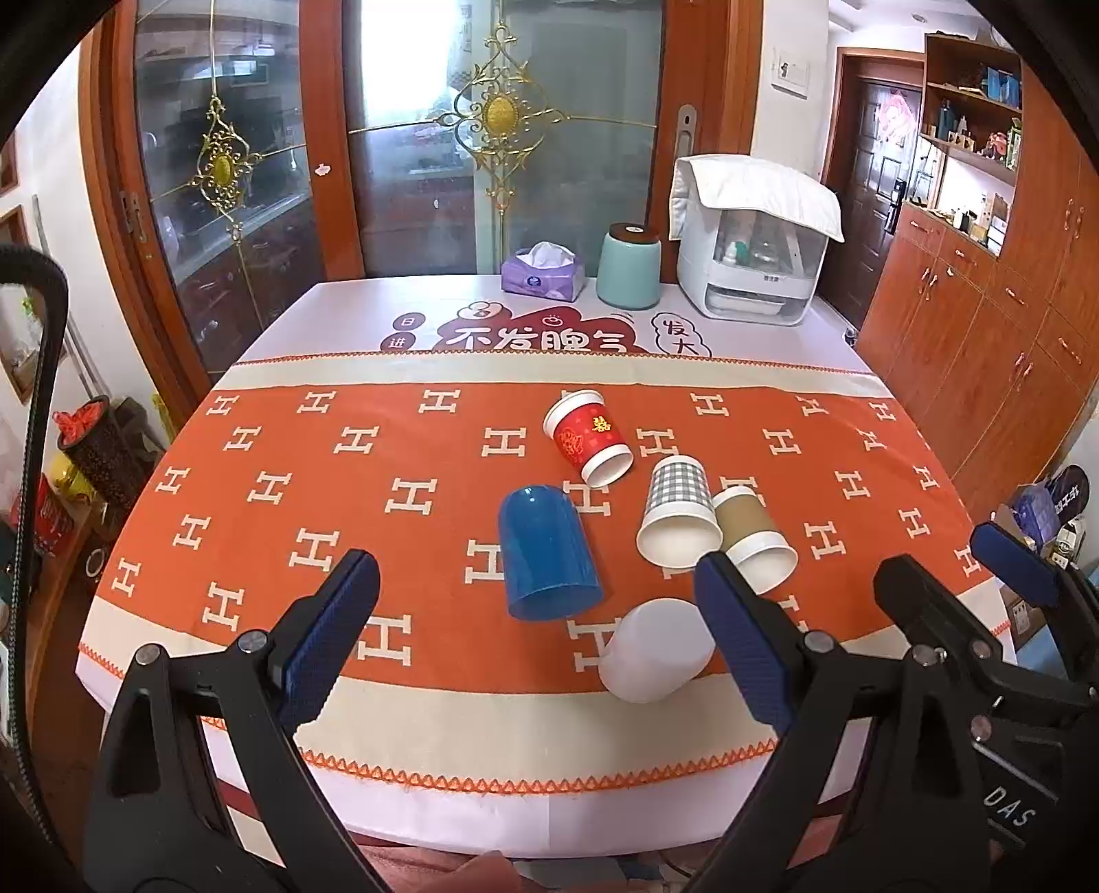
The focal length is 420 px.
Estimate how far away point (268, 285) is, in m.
0.906
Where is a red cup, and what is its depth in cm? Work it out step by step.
Location: (590, 437)
Edge pixels: (560, 398), (622, 476)
Apparent size = sqrt((622 - 560)**2 + (476 - 398)**2) = 100 px
Real size ~ 10.3 cm
Distance = focal length * real size / apparent size = 420 * 10.3 / 100 = 43.3 cm
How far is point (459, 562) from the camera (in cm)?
36.7
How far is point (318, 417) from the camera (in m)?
0.502
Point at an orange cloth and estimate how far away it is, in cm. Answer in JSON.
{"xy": [274, 481], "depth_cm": 42.1}
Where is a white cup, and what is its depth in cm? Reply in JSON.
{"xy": [656, 650], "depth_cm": 22.6}
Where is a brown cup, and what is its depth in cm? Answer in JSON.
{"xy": [753, 540], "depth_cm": 30.9}
